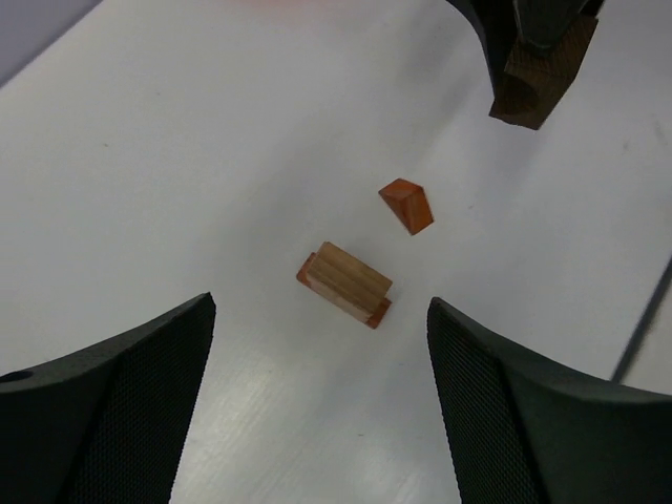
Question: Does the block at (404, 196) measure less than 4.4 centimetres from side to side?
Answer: yes

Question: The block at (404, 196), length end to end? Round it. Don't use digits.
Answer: six centimetres

